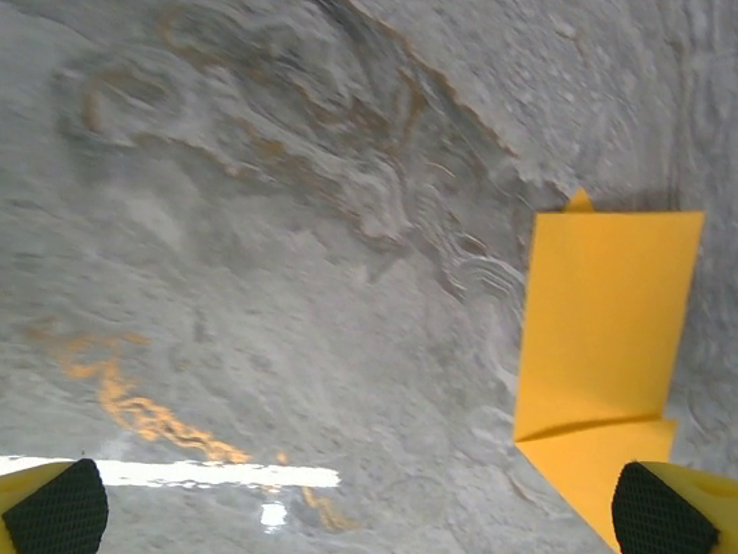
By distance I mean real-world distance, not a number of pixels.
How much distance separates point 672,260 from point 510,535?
0.494ft

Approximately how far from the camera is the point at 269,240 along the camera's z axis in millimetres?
149

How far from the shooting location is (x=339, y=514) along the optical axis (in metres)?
0.180

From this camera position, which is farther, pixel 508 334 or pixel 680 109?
pixel 680 109

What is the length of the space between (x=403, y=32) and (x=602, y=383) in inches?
7.05

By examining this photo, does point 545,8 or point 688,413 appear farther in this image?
point 688,413

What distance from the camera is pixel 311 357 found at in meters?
0.163

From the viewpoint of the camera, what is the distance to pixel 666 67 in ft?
0.745

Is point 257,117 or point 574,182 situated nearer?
point 257,117

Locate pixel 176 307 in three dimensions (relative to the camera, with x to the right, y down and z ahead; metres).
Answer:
(-0.051, 0.008, 0.139)

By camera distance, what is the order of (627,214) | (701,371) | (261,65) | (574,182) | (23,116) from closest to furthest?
(23,116) → (261,65) → (574,182) → (627,214) → (701,371)

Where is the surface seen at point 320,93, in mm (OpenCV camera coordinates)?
(-14, -52, 149)

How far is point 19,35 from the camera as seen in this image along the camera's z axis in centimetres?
11.1

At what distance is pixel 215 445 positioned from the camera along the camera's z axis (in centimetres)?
15.2

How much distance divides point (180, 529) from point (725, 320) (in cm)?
29.6

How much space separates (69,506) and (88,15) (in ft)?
0.339

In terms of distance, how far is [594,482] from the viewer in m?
0.259

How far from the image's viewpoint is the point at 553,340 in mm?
222

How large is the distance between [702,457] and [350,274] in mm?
274

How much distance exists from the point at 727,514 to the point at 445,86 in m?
0.139

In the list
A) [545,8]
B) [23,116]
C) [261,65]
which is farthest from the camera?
[545,8]

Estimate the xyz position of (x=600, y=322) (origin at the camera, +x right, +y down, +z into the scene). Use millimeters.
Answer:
(102, 20, 236)

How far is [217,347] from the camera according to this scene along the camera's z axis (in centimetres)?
14.7
